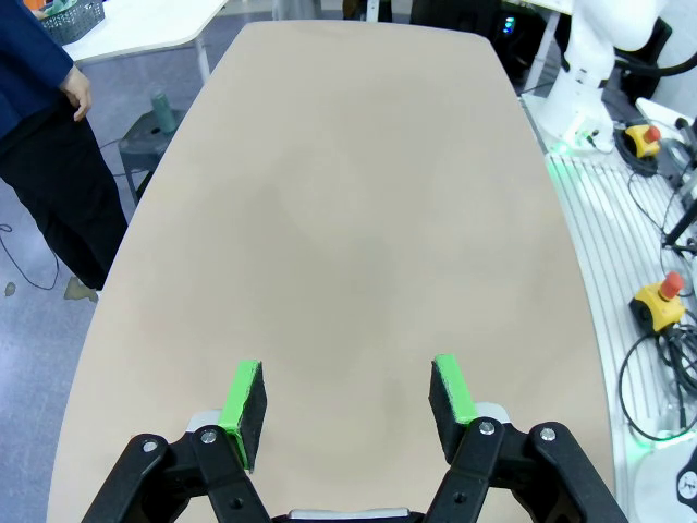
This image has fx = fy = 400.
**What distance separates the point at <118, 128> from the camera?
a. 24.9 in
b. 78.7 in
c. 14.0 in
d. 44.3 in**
b.

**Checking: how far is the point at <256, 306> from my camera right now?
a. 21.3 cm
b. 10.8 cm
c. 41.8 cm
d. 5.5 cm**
c.

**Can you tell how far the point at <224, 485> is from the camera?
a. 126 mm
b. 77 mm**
b.

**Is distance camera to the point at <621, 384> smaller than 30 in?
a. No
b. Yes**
b.

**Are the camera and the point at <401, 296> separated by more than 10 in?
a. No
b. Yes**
b.

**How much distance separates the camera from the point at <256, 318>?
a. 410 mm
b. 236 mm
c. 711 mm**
a.

